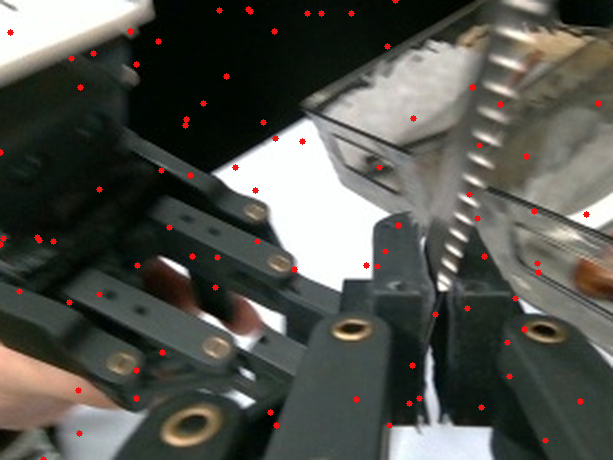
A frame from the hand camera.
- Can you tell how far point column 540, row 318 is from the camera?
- 6.8 cm
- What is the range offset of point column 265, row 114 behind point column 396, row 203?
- 39.1 cm
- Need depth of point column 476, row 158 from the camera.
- 6.5 cm
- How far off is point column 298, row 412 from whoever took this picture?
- 5.4 cm
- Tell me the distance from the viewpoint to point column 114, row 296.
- 14.3 cm
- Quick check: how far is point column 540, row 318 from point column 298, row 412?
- 3.8 cm
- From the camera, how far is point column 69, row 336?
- 13.1 cm
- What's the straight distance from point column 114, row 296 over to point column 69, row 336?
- 1.6 cm
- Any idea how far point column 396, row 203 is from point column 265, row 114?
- 43.7 cm
